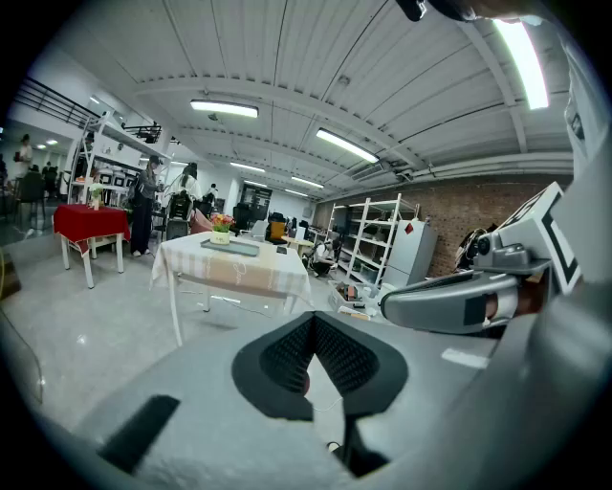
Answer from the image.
Point <344, 277> and point <302, 208>: distance?
[A] 5.84 metres [B] 3.84 metres [C] 8.86 metres
-> B
Figure out whether point <199, 242> or point <300, 156> is nearer the camera.
[A] point <199, 242> [B] point <300, 156>
-> A
What distance is point <344, 277> from the camera at?
[A] 3.48 metres [B] 1.95 metres
-> A
Hey, which is nearer the camera, point <380, 249> or point <268, 169>?
[A] point <380, 249> [B] point <268, 169>
-> A
How far is point <302, 208> from where the picture was taken?
[A] 13.76 metres [B] 6.26 metres
-> B
What's the depth to point <419, 189>?
[A] 4.11 metres [B] 2.57 metres
-> B
